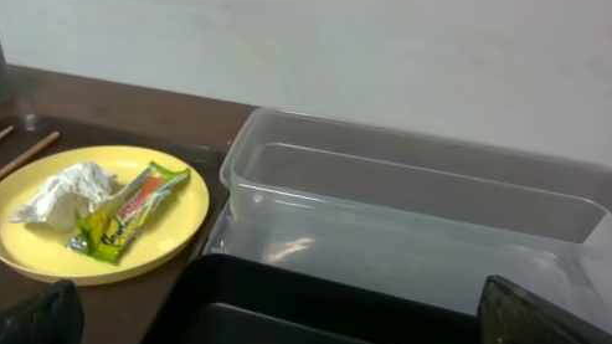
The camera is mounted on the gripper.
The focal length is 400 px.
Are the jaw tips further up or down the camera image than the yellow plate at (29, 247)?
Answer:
In the camera image, the jaw tips appear further down.
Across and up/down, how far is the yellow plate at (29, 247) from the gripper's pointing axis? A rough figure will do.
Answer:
Aligning the claw with the yellow plate at (29, 247) in gripper coordinates takes 19 centimeters to the left and 12 centimeters down.
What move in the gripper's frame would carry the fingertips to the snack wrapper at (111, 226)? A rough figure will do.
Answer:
Move 13 centimeters to the left, 11 centimeters down and 21 centimeters forward.
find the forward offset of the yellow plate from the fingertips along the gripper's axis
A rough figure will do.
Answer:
Approximately 19 centimeters.
